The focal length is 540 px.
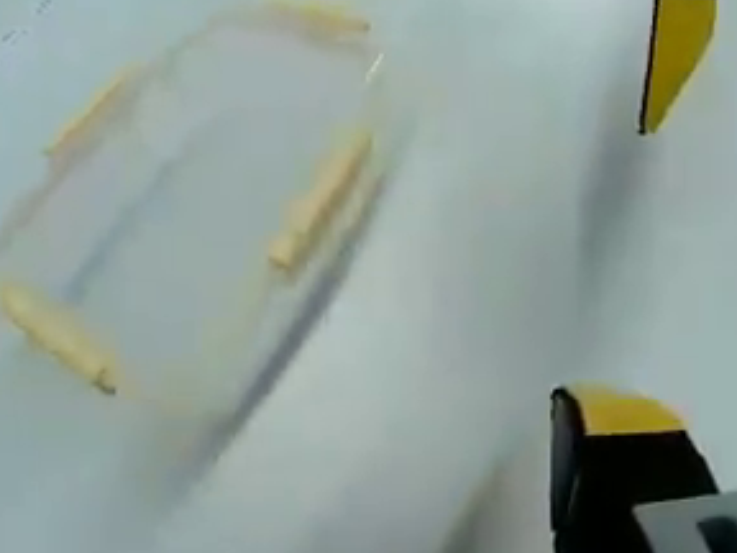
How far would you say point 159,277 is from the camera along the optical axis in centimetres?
24.0

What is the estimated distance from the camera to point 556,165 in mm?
269

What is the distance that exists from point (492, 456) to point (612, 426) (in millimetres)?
116

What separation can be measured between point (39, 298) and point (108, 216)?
0.057 metres

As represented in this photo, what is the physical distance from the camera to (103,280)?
239mm

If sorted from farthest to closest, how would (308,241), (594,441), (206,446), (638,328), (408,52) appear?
1. (408,52)
2. (638,328)
3. (206,446)
4. (308,241)
5. (594,441)

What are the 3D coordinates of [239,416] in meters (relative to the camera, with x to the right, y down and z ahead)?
(-0.049, 0.058, 0.211)

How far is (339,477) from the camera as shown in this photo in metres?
0.200

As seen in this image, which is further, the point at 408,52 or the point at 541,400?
the point at 408,52

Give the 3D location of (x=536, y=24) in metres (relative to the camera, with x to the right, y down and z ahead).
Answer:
(0.120, -0.160, 0.327)

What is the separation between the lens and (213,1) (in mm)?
348

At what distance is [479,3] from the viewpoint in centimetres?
33.7

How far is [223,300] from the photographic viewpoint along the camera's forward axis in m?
0.235

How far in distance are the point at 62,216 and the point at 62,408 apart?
10.9 cm

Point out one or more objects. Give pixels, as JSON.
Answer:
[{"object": "clear plastic food container", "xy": [190, 190]}]

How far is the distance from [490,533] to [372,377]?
0.081m

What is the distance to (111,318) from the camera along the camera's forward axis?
0.752 feet

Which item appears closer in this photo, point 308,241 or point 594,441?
point 594,441
